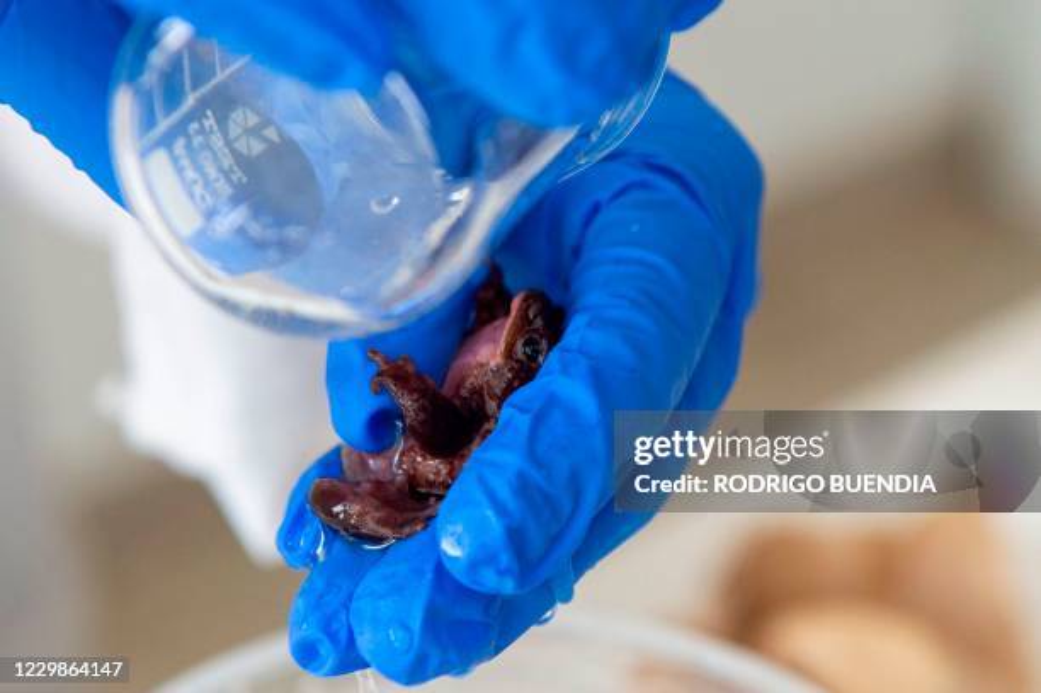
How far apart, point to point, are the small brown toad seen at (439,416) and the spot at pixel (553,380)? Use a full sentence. The real-world distance between the small brown toad seen at (439,416) and the spot at pixel (553,380) is approximately 1.0 inches.
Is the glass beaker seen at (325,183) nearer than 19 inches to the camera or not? yes
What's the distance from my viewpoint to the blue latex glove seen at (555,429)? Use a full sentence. Along the camera's viewing axis, the blue latex glove seen at (555,429) is 11.6 inches out.
